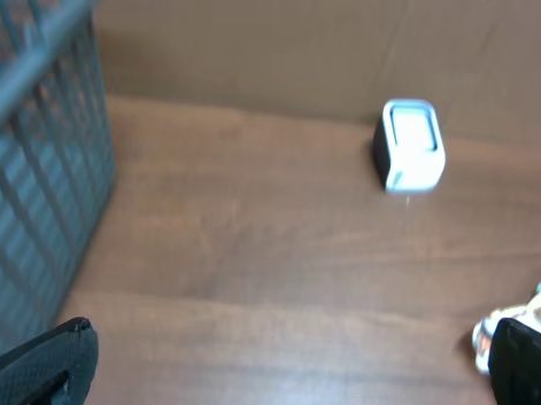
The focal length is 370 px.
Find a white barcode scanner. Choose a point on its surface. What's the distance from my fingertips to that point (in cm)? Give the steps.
Where the fingertips would meet: at (283, 339), depth ≈ 9.5 cm
White barcode scanner: at (407, 139), depth ≈ 56.8 cm
Forward = object depth − fingertip depth = 56.8 − 9.5 = 47.3 cm
Right of the fingertips ≈ 18.3 cm
Down from the fingertips ≈ -13.7 cm
Straight-line distance = √(forward² + right² + down²) = √(47.3² + 18.3² + (-13.7)²) = 52.5 cm
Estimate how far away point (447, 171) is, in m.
0.642
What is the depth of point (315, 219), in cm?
54.0
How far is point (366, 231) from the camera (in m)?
0.540
